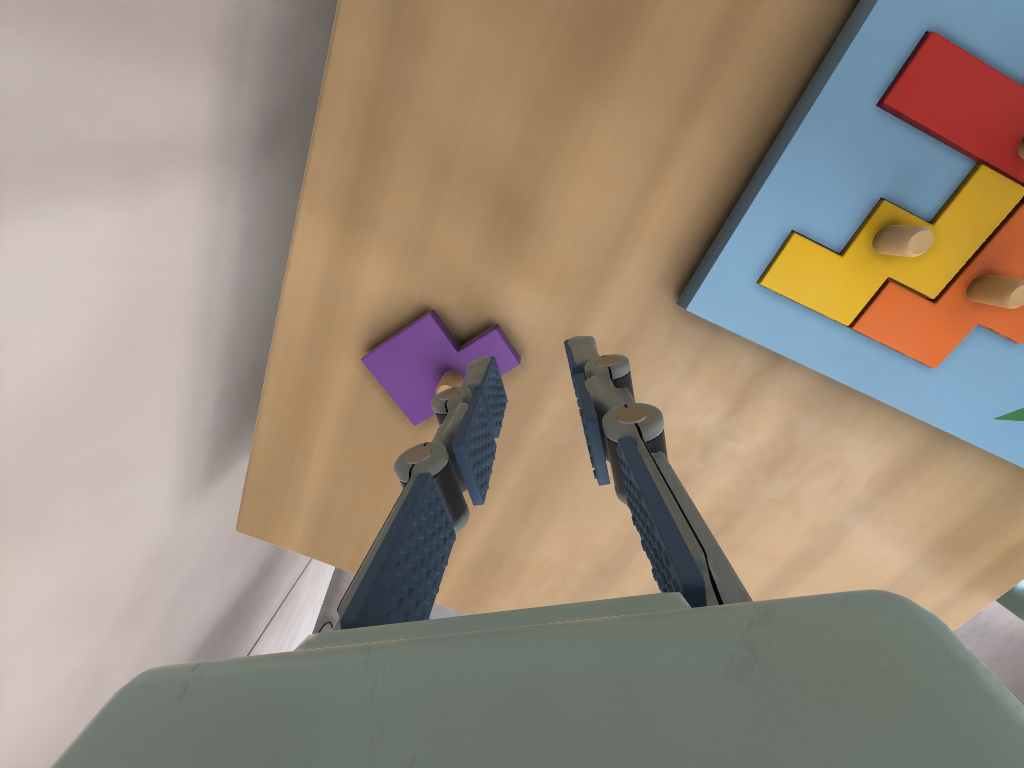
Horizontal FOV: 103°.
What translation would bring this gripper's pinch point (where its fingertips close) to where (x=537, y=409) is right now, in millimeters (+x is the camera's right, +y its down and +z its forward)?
(8, 14, 99)

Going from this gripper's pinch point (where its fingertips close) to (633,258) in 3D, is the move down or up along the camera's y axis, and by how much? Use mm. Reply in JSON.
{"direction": "up", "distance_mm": 74}

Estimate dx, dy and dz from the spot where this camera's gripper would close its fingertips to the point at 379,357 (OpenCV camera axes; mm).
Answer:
(-91, -19, 79)

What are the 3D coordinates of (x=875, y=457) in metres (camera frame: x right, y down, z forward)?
(0.239, 0.048, 0.267)

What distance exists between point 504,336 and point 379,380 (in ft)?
0.275

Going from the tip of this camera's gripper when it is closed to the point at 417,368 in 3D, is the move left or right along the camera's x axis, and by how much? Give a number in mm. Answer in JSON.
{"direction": "left", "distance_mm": 68}

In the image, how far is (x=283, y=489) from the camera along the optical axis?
310 mm

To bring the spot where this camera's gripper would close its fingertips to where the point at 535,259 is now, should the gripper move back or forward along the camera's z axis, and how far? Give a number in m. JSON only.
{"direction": "forward", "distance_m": 0.062}

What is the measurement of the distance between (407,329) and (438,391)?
0.138ft

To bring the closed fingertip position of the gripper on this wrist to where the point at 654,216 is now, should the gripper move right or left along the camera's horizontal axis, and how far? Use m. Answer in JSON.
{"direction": "right", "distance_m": 0.068}

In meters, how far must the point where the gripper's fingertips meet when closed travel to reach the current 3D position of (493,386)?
0.018

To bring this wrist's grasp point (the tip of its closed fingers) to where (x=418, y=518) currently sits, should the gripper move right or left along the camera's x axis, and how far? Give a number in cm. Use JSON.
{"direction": "left", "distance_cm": 3.2}

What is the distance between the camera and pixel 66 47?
0.449 ft

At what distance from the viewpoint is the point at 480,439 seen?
0.452ft

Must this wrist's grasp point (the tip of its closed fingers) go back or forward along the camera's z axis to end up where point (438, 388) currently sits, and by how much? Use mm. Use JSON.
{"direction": "forward", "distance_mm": 63}

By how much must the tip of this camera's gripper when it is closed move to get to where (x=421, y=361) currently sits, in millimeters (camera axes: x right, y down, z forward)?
(-65, -17, 78)

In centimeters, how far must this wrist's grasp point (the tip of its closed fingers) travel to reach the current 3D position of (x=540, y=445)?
11.7

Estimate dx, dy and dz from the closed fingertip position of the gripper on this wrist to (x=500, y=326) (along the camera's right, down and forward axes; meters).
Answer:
(-0.016, -0.038, 0.078)

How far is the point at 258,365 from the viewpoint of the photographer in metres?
0.344

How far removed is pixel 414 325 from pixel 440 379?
0.120 feet
